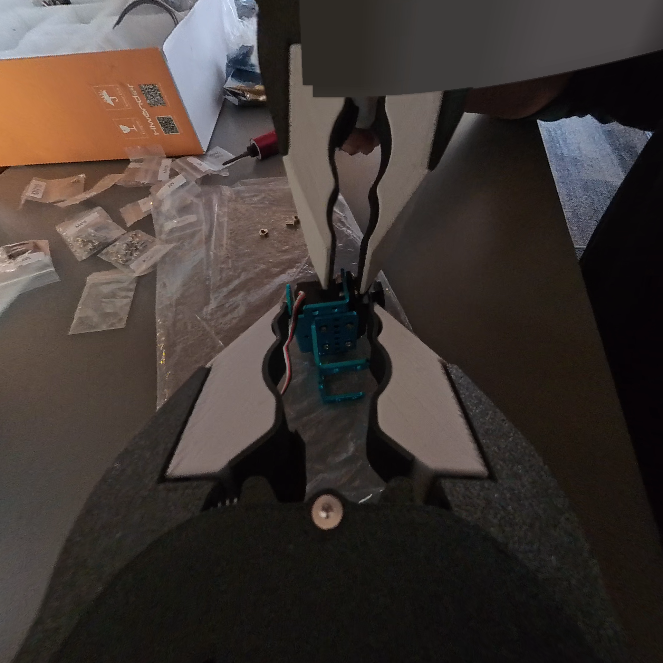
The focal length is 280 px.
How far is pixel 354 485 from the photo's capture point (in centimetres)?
15.0

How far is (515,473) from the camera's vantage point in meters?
0.06

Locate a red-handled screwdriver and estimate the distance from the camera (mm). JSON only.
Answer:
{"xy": [261, 147], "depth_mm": 288}

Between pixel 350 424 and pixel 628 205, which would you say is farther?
pixel 628 205

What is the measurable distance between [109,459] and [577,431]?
10.66 inches

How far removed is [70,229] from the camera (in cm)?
24.9

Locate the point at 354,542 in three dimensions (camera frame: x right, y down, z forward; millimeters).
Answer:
(4, 36, 48)

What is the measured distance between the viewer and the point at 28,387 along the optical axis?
0.603 ft

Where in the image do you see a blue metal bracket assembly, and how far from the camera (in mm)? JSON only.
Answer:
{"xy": [333, 333], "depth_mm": 156}

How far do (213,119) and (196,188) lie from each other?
0.461 feet

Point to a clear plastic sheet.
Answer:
(233, 258)

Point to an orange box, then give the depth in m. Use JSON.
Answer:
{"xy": [89, 104], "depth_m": 0.262}

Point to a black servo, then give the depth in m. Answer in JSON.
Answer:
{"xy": [312, 290], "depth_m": 0.154}

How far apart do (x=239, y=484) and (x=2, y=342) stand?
257mm

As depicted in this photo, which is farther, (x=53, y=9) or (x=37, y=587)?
(x=53, y=9)

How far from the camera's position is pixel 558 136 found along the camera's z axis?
1642mm

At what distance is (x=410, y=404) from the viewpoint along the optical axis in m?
0.08

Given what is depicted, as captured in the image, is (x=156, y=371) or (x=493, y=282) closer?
(x=156, y=371)

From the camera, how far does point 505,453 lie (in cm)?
6.6

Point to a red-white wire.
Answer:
(286, 351)

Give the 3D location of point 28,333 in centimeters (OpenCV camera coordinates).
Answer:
(-22.2, 0.2, 20.4)

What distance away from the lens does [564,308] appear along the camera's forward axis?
200 millimetres

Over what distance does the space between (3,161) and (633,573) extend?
2.004 feet
